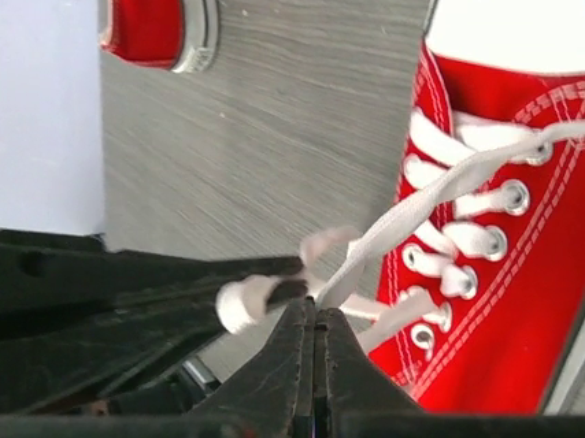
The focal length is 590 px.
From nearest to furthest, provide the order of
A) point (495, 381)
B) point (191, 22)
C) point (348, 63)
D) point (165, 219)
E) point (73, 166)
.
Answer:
1. point (495, 381)
2. point (348, 63)
3. point (191, 22)
4. point (165, 219)
5. point (73, 166)

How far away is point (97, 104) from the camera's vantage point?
69.5 centimetres

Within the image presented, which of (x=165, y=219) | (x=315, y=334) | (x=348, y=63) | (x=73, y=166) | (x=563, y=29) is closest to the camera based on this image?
(x=315, y=334)

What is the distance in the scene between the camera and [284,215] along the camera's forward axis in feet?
1.206

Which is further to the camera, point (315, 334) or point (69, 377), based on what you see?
point (69, 377)

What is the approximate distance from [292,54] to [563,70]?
0.197 metres

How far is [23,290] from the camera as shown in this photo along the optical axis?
0.162 metres

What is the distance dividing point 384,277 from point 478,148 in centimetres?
6.5

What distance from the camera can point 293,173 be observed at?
0.353 meters

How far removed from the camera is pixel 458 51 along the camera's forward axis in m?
0.187

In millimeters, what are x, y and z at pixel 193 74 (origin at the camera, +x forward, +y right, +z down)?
(442, -71, -105)

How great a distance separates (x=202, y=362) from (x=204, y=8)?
29.0cm

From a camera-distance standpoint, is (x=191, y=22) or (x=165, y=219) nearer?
(x=191, y=22)

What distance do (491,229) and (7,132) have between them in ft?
1.990

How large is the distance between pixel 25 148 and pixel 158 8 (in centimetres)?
36.7

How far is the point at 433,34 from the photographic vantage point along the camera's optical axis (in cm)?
19.5

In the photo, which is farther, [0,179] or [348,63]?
[0,179]

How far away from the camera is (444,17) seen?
190mm

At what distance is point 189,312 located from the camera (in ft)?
0.592

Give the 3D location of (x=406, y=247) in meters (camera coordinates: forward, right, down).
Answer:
(0.213, 0.041, 0.010)

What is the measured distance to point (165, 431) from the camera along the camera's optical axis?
0.033m

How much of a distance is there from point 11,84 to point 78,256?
1.784 ft

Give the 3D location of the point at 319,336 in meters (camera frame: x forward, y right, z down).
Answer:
(0.113, 0.005, 0.022)
